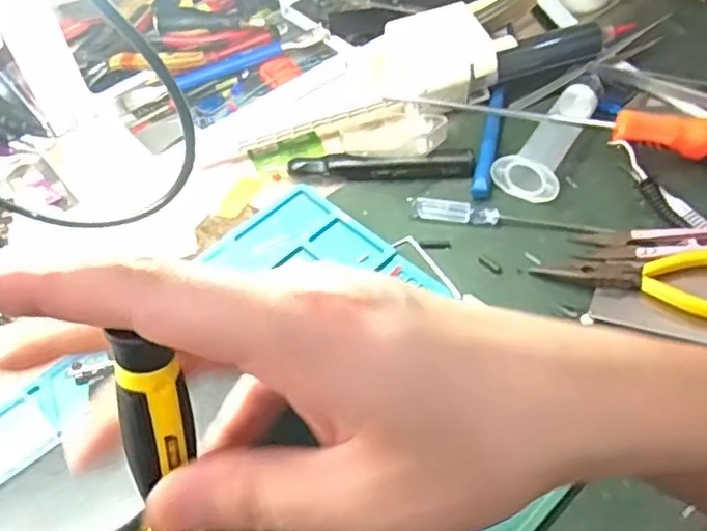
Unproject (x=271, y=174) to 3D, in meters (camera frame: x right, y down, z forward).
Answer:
(-0.059, -0.064, 0.481)

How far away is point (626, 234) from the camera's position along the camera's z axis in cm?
42.0

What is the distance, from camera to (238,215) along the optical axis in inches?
17.97

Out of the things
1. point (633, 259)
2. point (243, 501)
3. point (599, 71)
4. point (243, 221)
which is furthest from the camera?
point (599, 71)

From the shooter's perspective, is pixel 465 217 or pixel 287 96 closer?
pixel 465 217

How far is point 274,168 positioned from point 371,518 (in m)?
0.355

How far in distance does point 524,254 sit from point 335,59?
0.745 feet

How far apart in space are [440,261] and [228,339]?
27.9cm

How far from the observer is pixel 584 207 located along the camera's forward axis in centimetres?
44.8

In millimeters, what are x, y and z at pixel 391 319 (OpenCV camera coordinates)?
(9, 13, 162)

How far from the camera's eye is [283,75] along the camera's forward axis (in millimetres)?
544

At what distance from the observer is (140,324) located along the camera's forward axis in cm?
15.5

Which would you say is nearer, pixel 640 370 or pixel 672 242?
pixel 640 370

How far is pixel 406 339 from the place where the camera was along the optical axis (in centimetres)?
15.9

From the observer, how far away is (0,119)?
508 millimetres

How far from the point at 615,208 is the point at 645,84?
113mm

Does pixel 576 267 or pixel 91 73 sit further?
pixel 91 73

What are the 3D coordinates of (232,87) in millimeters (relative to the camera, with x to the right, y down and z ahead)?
(-96, -141, 541)

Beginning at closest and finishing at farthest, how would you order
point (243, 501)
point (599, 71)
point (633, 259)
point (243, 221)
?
point (243, 501) → point (633, 259) → point (243, 221) → point (599, 71)

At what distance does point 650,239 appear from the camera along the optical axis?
1.378ft

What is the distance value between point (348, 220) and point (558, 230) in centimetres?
13.1

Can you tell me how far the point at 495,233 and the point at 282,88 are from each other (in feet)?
0.685

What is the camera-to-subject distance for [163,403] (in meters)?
0.173
